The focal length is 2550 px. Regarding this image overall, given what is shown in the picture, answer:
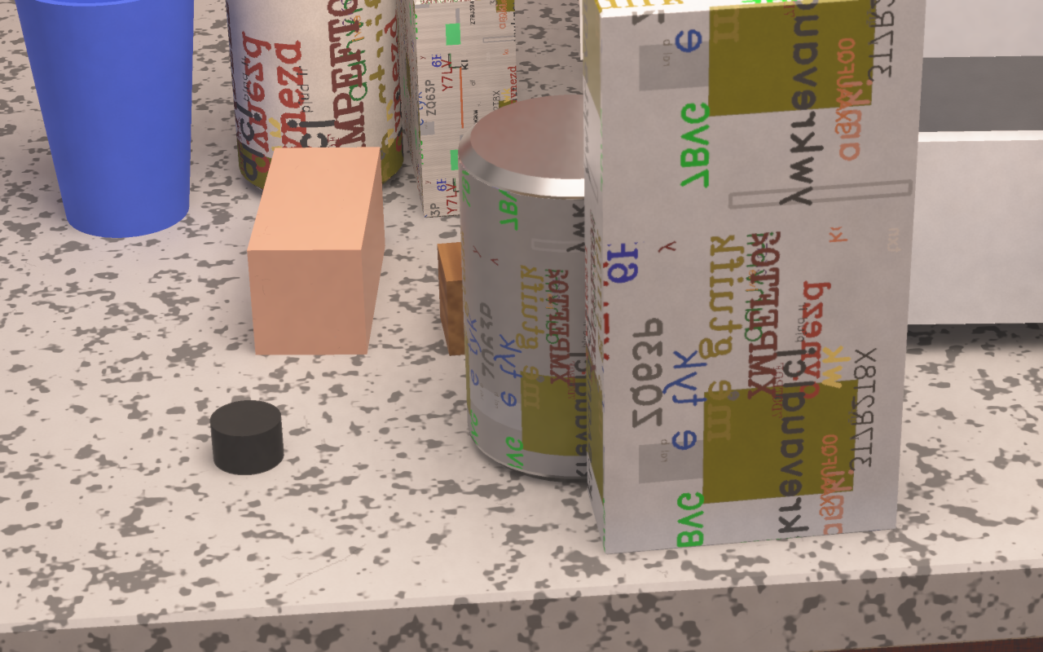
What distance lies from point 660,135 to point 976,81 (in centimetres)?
38.6

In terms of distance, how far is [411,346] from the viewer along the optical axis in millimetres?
922

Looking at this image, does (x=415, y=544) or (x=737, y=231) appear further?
(x=415, y=544)

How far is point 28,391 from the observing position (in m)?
0.899

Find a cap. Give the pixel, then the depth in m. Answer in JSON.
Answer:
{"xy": [247, 437], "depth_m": 0.839}

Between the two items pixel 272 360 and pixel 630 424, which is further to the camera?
pixel 272 360

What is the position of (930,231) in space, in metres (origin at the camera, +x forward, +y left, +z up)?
(0.883, -0.142, 0.033)

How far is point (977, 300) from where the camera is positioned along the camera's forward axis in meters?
0.896

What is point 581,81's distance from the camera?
1.134m

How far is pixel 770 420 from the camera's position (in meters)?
0.783

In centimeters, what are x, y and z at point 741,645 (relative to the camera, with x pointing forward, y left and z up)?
(79.7, -6.9, -10.0)

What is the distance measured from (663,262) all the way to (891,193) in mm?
70

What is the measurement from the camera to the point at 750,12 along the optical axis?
0.718 metres

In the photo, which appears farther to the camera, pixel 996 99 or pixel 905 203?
pixel 996 99

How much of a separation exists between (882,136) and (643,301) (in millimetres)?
85

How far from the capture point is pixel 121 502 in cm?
83.3

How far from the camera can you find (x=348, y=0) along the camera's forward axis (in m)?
0.986

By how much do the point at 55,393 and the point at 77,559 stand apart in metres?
0.109
